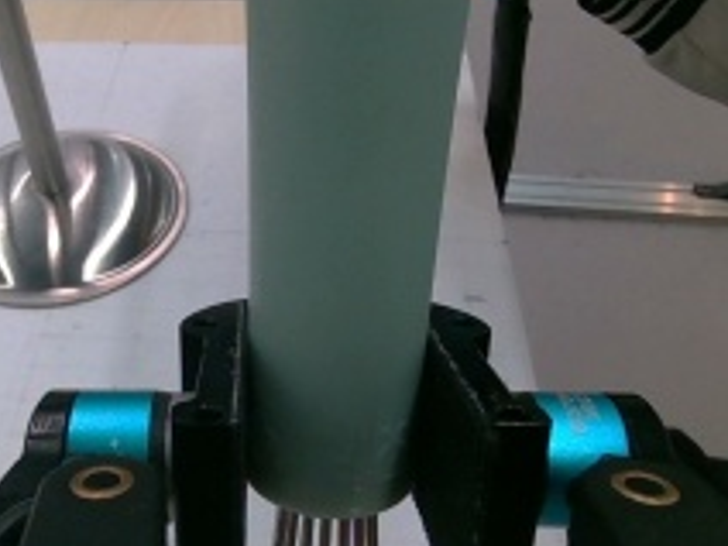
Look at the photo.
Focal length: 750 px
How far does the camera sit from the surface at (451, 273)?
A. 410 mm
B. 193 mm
A. 410 mm
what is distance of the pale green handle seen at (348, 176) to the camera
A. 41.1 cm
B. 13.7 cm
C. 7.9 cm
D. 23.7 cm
C. 7.9 cm
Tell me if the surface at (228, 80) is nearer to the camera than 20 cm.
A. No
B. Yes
A. No
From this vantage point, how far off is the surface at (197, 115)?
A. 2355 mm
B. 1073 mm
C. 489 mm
C. 489 mm
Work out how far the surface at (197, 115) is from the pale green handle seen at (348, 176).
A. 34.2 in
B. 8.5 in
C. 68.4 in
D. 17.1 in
D. 17.1 in
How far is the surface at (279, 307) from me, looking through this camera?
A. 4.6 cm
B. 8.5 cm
B. 8.5 cm
